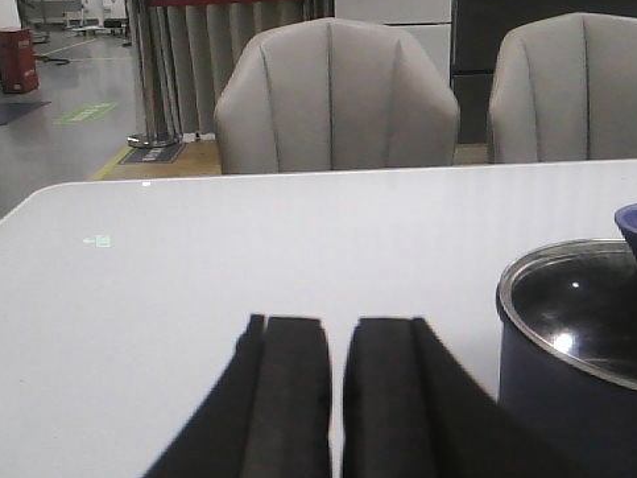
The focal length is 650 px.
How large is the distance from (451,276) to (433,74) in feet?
2.408

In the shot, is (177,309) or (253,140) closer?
(177,309)

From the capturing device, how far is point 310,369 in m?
0.101

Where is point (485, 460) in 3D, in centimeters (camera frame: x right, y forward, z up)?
(1.9, 7.7, -2.6)

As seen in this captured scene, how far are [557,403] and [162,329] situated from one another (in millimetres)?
320

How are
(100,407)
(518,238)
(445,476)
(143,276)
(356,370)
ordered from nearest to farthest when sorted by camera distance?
(445,476) < (356,370) < (100,407) < (143,276) < (518,238)

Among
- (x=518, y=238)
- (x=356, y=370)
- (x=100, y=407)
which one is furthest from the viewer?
(x=518, y=238)

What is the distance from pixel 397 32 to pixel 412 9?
5.209 ft

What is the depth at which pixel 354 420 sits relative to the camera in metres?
0.094

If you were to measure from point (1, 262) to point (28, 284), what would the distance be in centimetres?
6.5

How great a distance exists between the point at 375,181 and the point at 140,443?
517mm

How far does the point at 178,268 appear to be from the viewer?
631mm

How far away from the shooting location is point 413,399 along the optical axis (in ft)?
0.316

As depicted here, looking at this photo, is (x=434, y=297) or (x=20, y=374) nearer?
(x=20, y=374)

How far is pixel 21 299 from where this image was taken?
0.578m

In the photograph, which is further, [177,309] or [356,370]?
[177,309]

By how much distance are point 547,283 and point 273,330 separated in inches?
12.30

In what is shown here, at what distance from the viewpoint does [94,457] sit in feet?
1.301

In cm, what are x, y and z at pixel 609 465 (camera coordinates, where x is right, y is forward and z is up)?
(13.7, 31.0, -10.6)

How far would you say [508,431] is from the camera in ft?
0.272

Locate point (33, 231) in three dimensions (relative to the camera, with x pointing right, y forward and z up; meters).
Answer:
(-0.308, 0.719, 0.008)

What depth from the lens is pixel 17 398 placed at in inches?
17.84

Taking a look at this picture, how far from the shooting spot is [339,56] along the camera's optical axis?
1.284m
